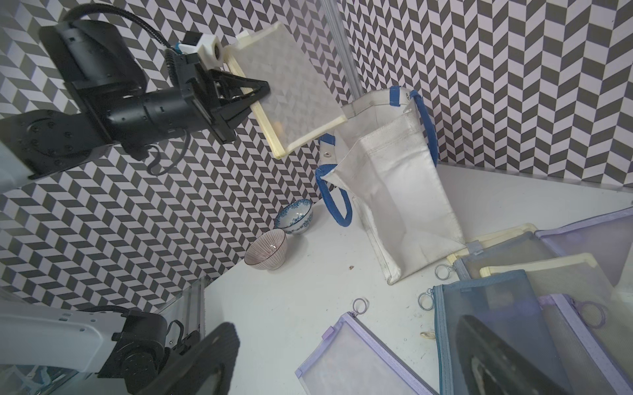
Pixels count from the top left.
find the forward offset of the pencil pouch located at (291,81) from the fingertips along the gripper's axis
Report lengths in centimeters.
around 30.3 centimeters
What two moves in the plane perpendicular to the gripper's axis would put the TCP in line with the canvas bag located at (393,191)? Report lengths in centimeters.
right 8.6 centimeters and down 3.9 centimeters
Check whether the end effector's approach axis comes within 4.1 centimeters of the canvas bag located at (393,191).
nope
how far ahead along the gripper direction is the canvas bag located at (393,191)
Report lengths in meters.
around 0.238 meters
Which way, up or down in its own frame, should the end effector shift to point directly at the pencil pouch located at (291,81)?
up
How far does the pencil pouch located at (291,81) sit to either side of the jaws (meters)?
left 0.064 meters
